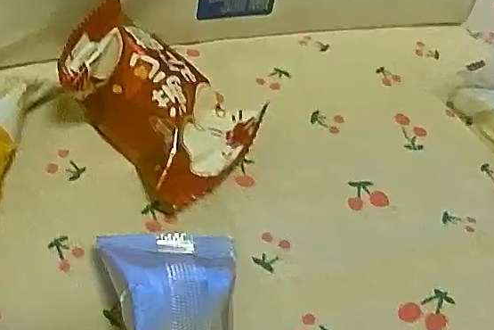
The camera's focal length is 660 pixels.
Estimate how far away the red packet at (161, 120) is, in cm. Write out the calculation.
True size ~ 6.7 cm
Endpoints: (62, 50), (232, 171)
Size in pixels = sqrt((232 - 62)**2 + (171 - 50)**2) = 209 px
Distance from the camera = focal length * true size / size in pixels = 660 * 6.7 / 209 = 21.2 cm
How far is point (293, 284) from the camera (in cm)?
18.8
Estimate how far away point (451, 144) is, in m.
0.231
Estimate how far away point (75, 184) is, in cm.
21.1
